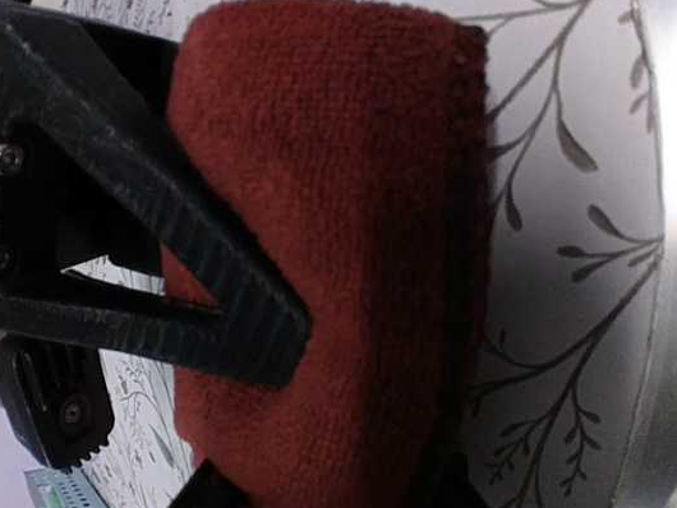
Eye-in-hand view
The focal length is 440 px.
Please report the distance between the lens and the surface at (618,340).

I'd estimate 6.6 cm.

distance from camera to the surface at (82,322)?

Close to 6.8 cm.

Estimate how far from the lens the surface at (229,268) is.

The surface at (229,268) sits about 6.1 cm away.

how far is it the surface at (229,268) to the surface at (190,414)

Looks like 3.5 cm.

